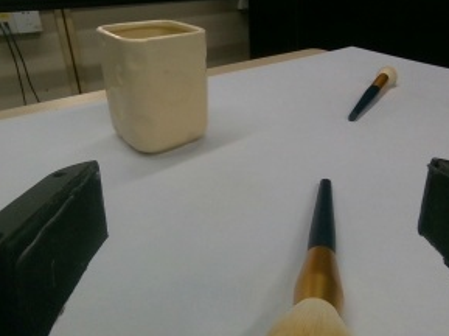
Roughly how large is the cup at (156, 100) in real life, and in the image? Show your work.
True size ≈ 13.7 cm
Edges: (150, 20), (161, 152)
Size in the image = √((161 − 150)² + (152 − 20)²) = 132 px
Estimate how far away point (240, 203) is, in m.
0.263
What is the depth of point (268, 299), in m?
0.188
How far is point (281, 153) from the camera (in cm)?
33.1
